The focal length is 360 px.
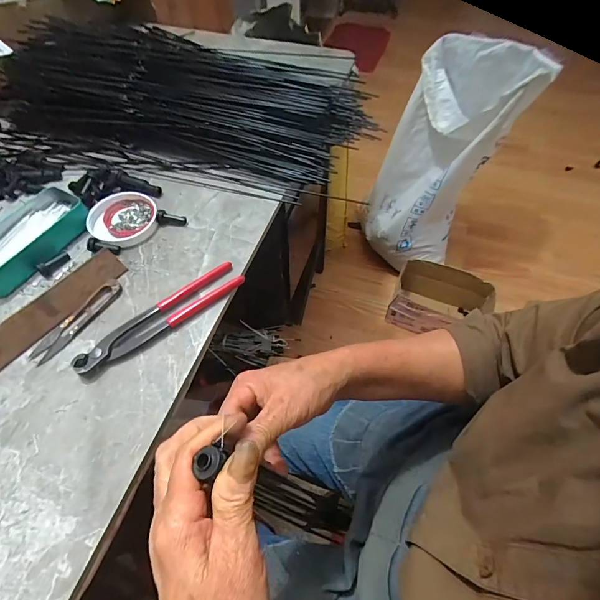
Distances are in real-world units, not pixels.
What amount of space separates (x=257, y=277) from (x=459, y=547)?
77.4 centimetres

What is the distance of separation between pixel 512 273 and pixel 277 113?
4.679 feet

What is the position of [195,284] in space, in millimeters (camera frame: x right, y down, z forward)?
(-126, -19, 434)

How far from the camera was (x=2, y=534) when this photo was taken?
0.30 meters

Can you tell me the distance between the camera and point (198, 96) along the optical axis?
22.54 inches

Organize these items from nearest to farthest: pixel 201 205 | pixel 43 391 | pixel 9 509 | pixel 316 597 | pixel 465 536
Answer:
pixel 465 536 < pixel 9 509 < pixel 43 391 < pixel 316 597 < pixel 201 205

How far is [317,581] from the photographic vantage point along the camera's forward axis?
42.8 centimetres

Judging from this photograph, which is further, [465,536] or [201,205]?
[201,205]

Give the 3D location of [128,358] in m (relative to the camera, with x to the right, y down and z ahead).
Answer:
(-0.185, 0.063, 0.389)

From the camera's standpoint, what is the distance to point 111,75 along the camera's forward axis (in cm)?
57.9

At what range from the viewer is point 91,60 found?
23.46 inches

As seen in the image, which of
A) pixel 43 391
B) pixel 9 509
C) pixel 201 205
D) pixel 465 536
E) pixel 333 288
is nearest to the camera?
pixel 465 536

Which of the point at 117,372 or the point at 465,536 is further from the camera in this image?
the point at 117,372

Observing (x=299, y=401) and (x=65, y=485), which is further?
(x=65, y=485)

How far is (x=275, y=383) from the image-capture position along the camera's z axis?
11.29 inches

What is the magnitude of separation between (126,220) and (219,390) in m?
0.78

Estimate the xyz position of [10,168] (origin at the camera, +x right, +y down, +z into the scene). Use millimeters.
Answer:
(-449, -204, 558)

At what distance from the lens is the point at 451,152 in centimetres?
110.8

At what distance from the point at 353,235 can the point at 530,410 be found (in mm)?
1430

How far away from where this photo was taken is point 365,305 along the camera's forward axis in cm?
137.9

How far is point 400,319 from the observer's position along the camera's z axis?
1.30 meters

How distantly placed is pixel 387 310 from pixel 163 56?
39.12 inches

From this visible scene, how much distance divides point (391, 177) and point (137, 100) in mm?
904
